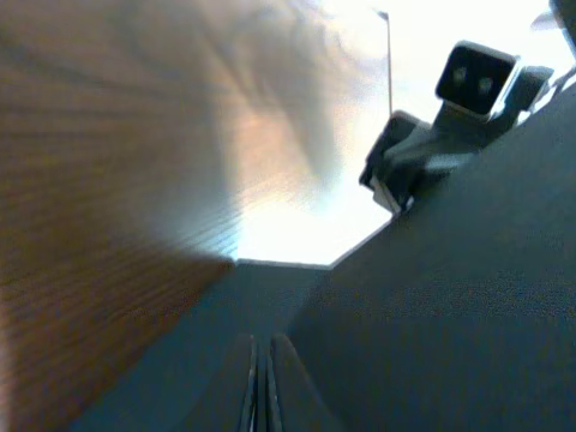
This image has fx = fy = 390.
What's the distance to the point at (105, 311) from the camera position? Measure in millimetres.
Roughly 207 millimetres from the viewpoint.
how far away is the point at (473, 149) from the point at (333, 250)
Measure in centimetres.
It comes to 33 centimetres.
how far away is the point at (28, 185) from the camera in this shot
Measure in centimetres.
Approximately 17 centimetres.
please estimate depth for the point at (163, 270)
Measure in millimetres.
I'd say 248 millimetres.
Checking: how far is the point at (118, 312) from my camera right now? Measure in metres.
Estimated at 0.21 metres.
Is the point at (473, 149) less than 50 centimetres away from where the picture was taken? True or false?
True.
